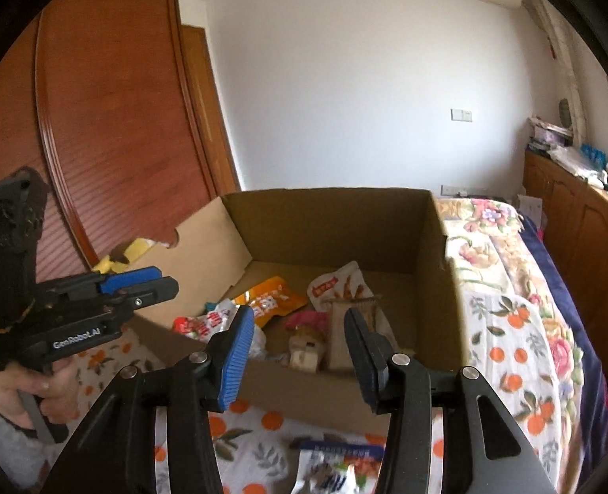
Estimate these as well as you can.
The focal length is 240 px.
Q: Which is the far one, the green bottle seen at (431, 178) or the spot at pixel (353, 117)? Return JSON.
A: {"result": null}
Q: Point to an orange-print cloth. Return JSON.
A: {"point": [262, 453]}
